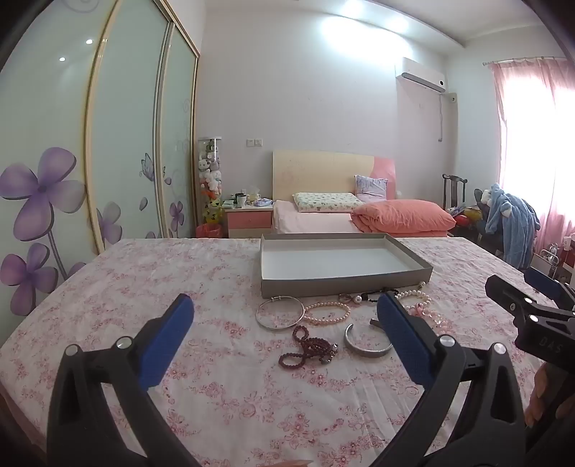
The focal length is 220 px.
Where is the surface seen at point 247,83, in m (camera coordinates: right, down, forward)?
(-0.443, -1.676, 2.011)

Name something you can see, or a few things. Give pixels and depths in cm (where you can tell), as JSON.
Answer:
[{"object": "shallow grey box", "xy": [344, 283], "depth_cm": 33.9}, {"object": "thin silver bangle", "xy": [280, 311]}, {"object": "table", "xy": [108, 308], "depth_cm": 25.8}, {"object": "dark red bead strand", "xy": [309, 347]}]

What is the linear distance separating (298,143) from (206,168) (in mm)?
1024

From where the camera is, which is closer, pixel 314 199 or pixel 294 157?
pixel 314 199

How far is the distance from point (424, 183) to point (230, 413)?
3.28 m

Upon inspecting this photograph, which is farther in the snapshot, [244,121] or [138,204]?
[244,121]

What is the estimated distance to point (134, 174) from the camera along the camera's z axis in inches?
44.04

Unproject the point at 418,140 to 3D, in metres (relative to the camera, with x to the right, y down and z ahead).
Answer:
(1.780, -1.268, 2.409)

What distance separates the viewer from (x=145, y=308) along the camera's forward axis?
28.1cm

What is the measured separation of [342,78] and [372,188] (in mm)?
1382

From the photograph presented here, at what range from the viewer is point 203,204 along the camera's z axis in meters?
2.23

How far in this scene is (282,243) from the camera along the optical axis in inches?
20.52

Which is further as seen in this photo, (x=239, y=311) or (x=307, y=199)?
(x=307, y=199)

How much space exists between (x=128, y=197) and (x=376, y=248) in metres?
1.32

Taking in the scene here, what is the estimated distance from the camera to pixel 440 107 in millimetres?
2260

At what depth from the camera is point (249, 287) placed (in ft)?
1.21

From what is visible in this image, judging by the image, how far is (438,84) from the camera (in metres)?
2.00

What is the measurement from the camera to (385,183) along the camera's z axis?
2369 mm
